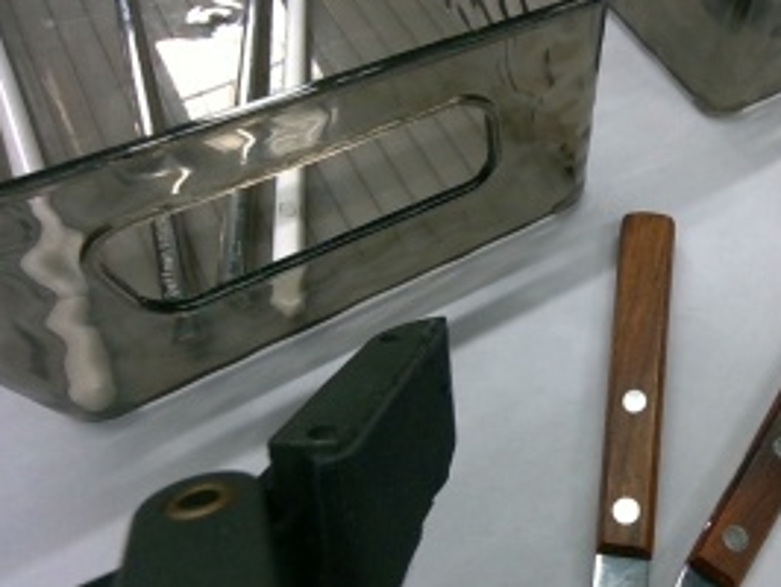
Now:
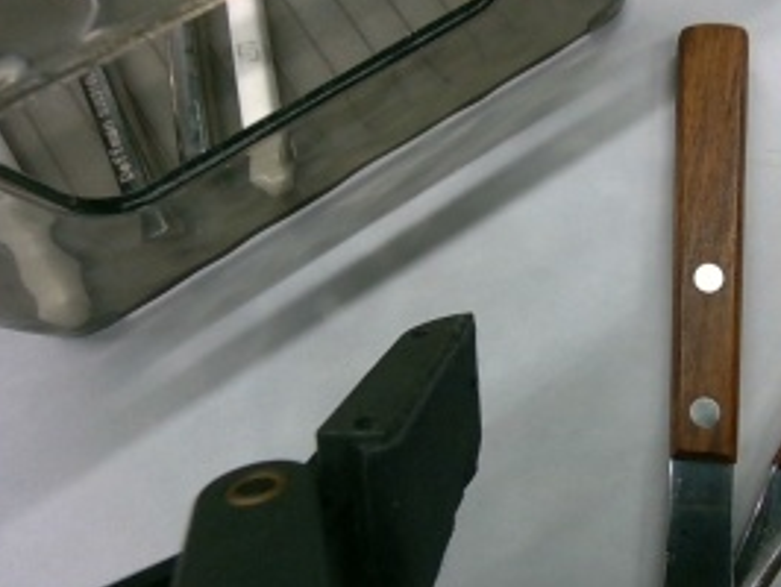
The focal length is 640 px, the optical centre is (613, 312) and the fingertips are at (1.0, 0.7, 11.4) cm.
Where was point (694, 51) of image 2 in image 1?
[632, 231]
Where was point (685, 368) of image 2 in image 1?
[612, 472]
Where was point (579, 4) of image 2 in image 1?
[547, 193]
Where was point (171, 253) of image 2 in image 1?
[193, 355]
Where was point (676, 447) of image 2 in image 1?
[601, 542]
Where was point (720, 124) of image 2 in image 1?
[649, 285]
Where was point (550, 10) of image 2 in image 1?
[524, 195]
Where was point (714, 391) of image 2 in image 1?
[635, 493]
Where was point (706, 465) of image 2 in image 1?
[625, 558]
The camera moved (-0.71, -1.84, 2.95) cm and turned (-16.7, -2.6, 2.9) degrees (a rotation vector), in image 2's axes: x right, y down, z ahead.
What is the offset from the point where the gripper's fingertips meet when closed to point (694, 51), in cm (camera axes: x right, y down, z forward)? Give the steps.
Match in image 1: (632, 231)
Lens distortion: small
With the camera's turn undone = (632, 231) rotated by (16.7, 2.6, -2.9) degrees = (655, 26)
Disparity in x = 655 - 694 = -39 px
Pixels from centre = 655 - 613 = 42 px
Depth = (focal length × move right - pixels from centre × move ahead) / disparity = (640 × (-0.71) - 42 × 2.95) / (-39) = (-454.4 - 123.9) / (-39) = -578.3 / (-39) = 14.8 cm
Right of the camera = (x - centre x) × depth / focal length = (694 - 613) × 14.8 / 640 = 1.9 cm
Down from the camera = (y - centre y) × depth / focal length = (51 - 312) × 14.8 / 640 = -6.0 cm
Offset = (right, down, depth) - fingertips = (1.9, -6.0, 14.8) - (1.0, 0.7, 11.4) = (0.9, -6.7, 3.4) cm
Would the fingertips close on that exact spot? no
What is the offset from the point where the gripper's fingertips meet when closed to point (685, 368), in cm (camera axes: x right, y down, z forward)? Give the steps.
Match in image 1: (612, 472)
Lens distortion: small
With the camera's turn undone = (612, 472) rotated by (16.7, 2.6, -2.9) degrees = (644, 281)
Disparity in y = 281 - 368 = -87 px
Pixels from centre = 281 - 312 = -31 px
Depth = (focal length × move down - pixels from centre × move ahead) / disparity = (640 × (-1.84) - (-31) × 2.95) / (-87) = (-1177.6 - (-91.45)) / (-87) = -1086.15 / (-87) = 12.5 cm
Right of the camera = (x - centre x) × depth / focal length = (685 - 613) × 12.5 / 640 = 1.4 cm
Down from the camera = (y - centre y) × depth / focal length = (368 - 312) × 12.5 / 640 = 1.1 cm
Offset = (right, down, depth) - fingertips = (1.4, 1.1, 12.5) - (1.0, 0.7, 11.4) = (0.4, 0.4, 1.1) cm
Would the fingertips close on that exact spot? maybe
